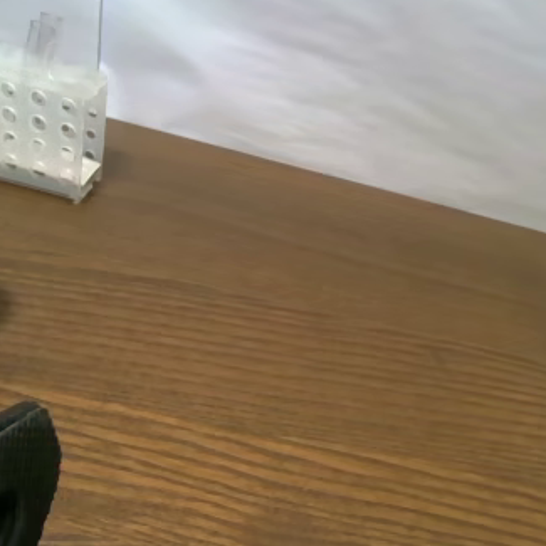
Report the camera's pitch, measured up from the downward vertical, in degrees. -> 56
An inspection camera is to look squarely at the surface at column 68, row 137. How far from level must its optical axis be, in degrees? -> 1
